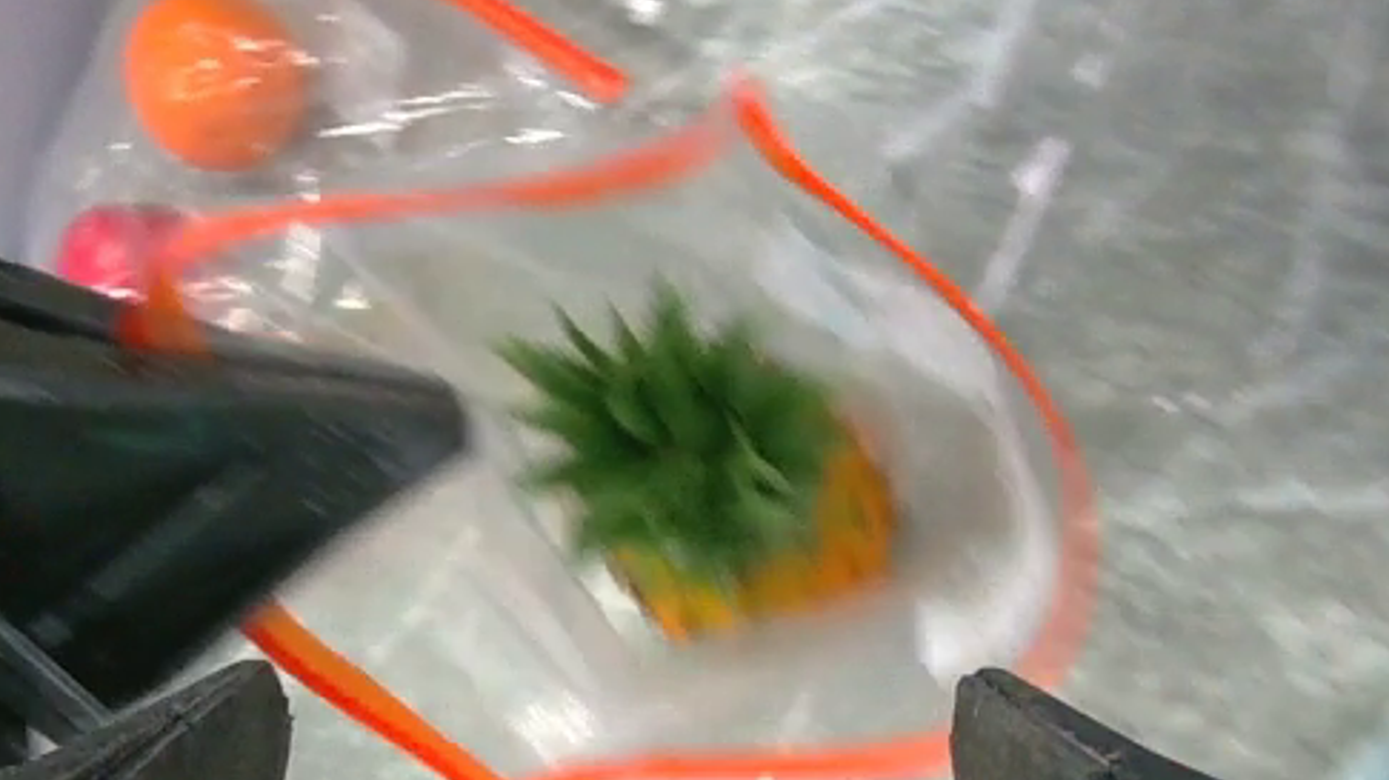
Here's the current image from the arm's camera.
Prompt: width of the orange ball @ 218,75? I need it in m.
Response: 0.076

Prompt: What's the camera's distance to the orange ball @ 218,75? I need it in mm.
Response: 483

